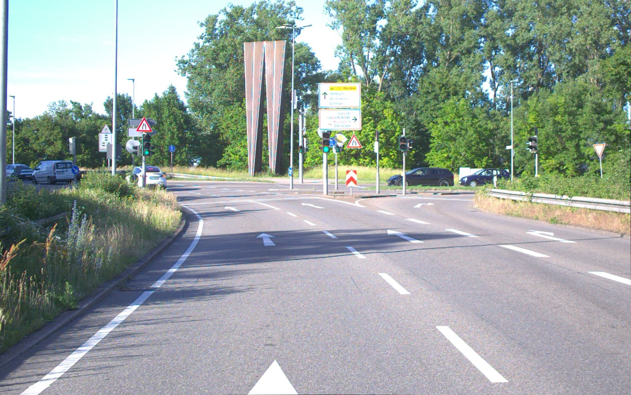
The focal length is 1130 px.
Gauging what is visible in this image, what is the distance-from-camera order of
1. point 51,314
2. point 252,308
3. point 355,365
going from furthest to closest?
1. point 252,308
2. point 51,314
3. point 355,365

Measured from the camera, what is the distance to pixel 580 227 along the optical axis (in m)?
29.3

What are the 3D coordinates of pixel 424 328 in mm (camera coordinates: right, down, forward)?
(1070, 1287, 10856)

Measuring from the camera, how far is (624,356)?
30.4 ft

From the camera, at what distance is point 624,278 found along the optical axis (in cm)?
1581

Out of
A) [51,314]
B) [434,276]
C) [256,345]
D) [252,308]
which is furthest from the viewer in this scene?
[434,276]

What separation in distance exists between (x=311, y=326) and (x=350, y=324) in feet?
1.48

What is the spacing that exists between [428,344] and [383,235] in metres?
16.0

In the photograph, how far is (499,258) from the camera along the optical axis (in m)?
19.2

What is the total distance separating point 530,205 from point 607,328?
84.5 ft

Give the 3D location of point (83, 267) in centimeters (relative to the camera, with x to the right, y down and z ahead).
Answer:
(-282, 90, 1382)

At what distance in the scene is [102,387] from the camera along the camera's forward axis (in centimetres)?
791

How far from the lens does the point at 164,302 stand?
13.3 meters

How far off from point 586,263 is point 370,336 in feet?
28.8

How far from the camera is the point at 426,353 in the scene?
9.48 m

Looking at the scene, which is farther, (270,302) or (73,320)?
(270,302)

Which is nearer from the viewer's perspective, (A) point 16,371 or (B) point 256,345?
(A) point 16,371

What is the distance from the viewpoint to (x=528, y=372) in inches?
334

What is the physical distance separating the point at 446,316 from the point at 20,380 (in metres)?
5.01

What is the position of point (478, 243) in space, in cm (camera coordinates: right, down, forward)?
(336, 101, 2291)

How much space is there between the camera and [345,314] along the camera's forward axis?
39.5ft

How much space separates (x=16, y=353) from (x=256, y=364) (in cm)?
206

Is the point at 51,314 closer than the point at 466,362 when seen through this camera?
No
